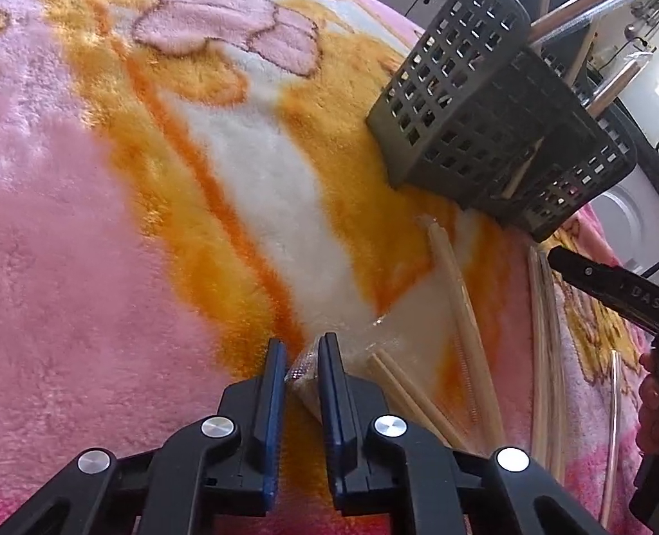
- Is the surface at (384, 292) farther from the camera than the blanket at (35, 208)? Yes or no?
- yes
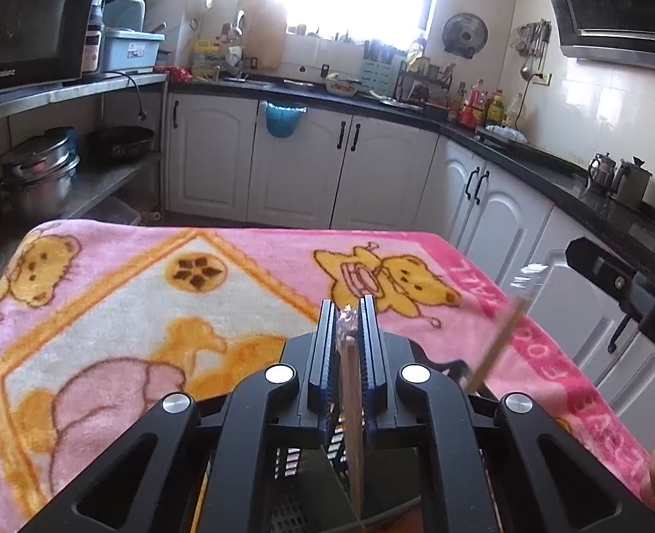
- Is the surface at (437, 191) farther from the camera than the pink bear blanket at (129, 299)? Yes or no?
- yes
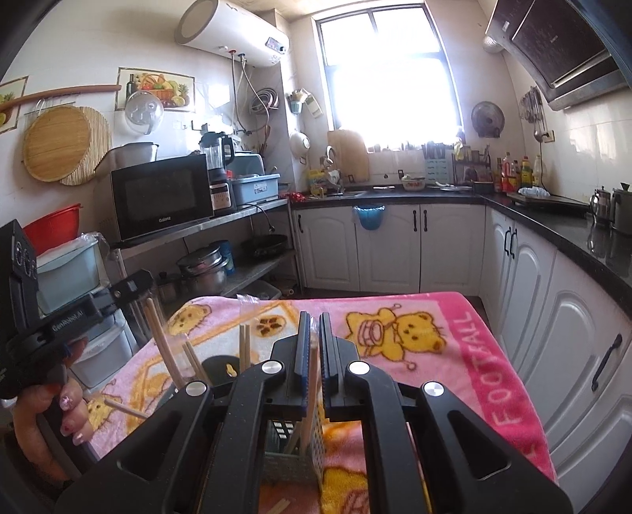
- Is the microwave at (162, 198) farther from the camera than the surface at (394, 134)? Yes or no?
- no
